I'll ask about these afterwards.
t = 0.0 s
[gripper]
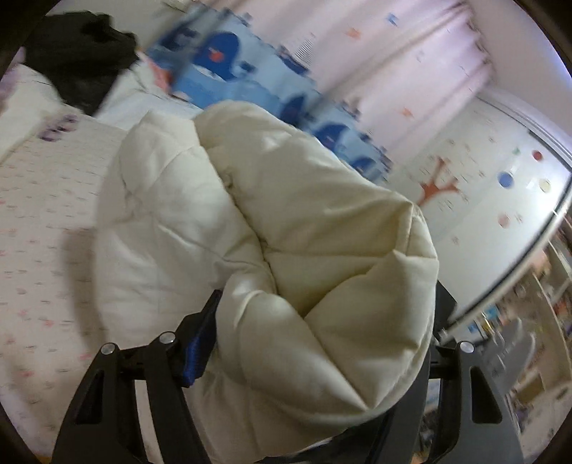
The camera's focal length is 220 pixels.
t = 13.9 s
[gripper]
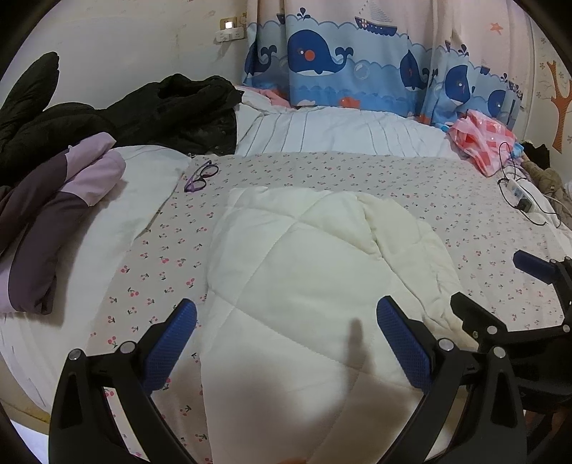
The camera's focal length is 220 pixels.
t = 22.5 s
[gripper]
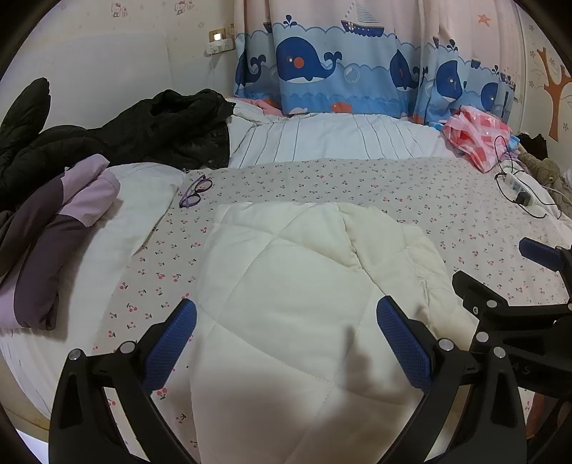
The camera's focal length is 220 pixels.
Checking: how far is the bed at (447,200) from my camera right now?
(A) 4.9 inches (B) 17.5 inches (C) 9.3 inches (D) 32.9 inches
B
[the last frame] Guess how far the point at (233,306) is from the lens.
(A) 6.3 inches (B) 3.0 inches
A
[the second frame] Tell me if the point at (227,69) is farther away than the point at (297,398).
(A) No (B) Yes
B
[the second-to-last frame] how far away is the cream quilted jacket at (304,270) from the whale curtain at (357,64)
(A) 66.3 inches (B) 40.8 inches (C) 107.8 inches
B
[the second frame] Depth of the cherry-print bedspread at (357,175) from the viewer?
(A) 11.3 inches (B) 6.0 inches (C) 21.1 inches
C
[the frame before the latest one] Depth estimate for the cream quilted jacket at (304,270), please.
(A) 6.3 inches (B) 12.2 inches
A
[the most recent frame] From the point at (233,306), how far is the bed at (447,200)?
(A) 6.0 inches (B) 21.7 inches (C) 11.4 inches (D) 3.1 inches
B
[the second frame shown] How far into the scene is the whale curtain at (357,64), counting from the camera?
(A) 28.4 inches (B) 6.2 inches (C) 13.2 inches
A
